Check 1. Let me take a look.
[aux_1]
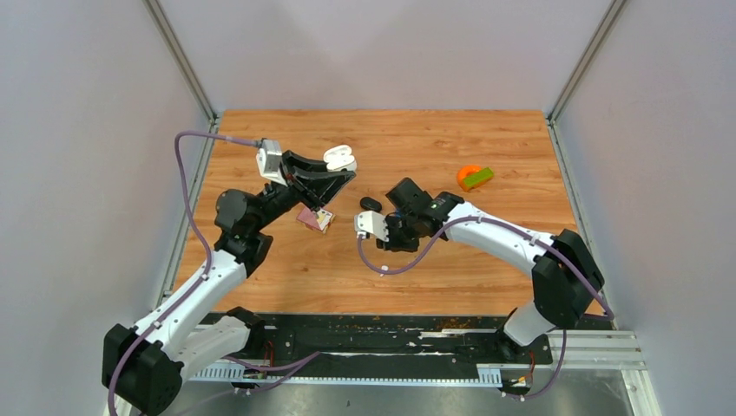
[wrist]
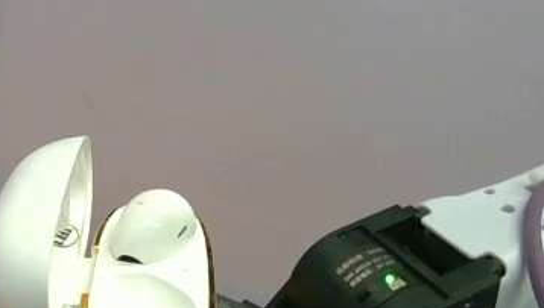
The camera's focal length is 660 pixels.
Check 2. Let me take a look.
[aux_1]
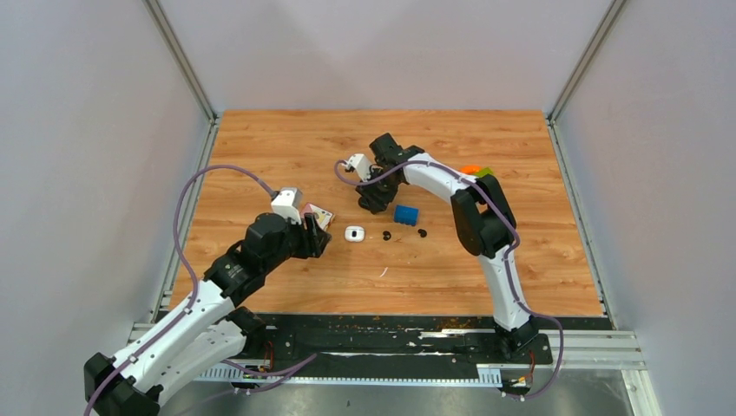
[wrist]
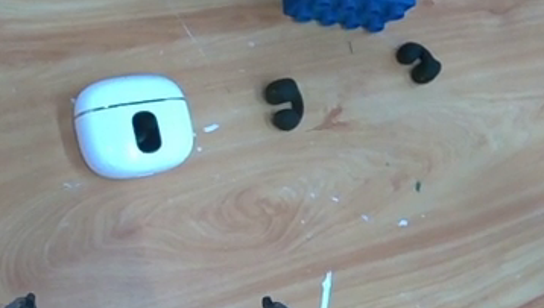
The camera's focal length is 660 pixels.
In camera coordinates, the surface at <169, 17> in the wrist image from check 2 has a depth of 33.6cm.
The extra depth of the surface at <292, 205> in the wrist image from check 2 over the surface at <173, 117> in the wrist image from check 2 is 5.0cm.
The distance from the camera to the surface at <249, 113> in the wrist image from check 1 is 82.6cm.
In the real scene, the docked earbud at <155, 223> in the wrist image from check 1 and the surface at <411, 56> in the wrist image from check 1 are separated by 68.2cm, point to point.
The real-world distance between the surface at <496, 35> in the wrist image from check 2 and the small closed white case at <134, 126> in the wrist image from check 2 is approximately 27.3cm.
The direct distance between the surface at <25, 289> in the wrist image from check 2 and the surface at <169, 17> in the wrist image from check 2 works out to 15.4cm.
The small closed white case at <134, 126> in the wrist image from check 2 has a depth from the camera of 28.5cm.
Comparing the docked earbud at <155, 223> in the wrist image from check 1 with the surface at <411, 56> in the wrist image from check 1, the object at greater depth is the surface at <411, 56> in the wrist image from check 1.
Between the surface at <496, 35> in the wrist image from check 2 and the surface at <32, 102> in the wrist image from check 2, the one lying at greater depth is the surface at <496, 35> in the wrist image from check 2.
